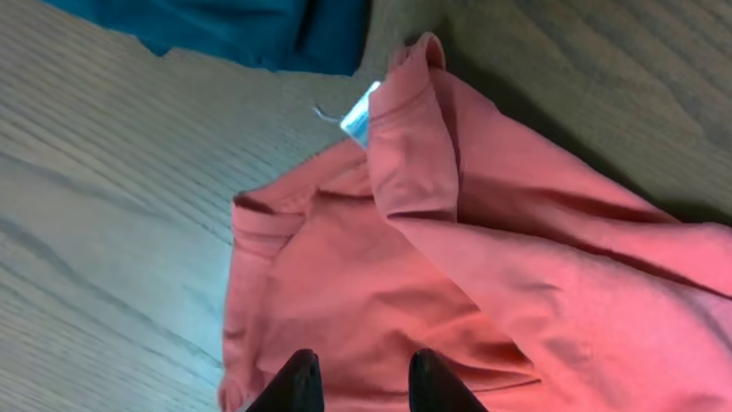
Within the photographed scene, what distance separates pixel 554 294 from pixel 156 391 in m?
0.26

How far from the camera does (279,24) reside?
0.18 meters

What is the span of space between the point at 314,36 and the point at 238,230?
0.12 meters

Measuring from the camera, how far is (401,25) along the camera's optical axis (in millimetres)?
231

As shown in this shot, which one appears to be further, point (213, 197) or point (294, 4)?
point (213, 197)

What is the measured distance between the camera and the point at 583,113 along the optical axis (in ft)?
0.78

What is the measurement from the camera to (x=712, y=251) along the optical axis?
231 mm

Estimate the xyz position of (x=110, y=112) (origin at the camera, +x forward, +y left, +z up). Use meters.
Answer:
(0.245, 0.145, 0.053)

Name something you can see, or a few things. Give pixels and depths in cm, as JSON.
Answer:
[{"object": "coral-red shirt", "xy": [537, 285], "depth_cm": 22.9}, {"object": "small white tag", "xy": [359, 112], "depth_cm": 24.0}]

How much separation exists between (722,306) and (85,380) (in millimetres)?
389

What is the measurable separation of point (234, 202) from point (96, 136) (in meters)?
0.09

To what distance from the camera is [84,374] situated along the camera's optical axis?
27.7cm

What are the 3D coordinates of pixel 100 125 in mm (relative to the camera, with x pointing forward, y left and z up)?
(247, 152, 46)

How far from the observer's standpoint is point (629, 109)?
23.5cm

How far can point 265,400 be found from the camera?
68 millimetres

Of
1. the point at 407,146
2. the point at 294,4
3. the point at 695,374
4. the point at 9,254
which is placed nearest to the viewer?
the point at 294,4

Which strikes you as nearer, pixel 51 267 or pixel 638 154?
pixel 638 154

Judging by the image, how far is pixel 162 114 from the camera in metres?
0.24
